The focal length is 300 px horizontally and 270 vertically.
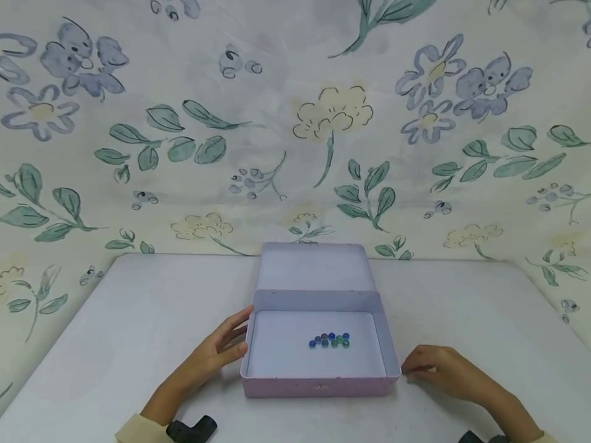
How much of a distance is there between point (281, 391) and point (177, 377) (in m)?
0.156

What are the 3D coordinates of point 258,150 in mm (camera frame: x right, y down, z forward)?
(-66, -141, 536)

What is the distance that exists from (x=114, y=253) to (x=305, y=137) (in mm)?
522

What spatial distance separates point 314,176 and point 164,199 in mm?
306

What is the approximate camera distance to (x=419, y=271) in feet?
2.341

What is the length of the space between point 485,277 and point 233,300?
59.1 cm

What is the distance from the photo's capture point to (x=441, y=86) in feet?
1.520

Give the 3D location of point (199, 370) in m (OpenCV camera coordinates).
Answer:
(-0.137, 0.237, 0.439)

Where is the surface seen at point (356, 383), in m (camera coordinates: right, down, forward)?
(0.095, 0.278, 0.458)

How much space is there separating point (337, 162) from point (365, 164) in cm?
5.4

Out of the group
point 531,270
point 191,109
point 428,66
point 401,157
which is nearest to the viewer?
point 428,66

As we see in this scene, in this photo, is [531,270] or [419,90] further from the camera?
[531,270]

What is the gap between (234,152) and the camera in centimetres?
54.0

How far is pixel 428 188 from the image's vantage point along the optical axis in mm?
598

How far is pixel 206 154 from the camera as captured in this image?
0.531 metres

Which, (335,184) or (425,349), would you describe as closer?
(425,349)

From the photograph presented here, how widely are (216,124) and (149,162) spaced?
0.157m

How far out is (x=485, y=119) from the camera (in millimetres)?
494

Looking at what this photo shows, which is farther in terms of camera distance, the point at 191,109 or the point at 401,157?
the point at 401,157

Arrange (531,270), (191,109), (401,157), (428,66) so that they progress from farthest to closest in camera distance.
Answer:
(531,270)
(401,157)
(191,109)
(428,66)

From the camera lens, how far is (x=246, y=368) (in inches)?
20.51

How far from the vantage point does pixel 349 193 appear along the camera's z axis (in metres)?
0.605

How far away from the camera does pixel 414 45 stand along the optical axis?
0.415 m
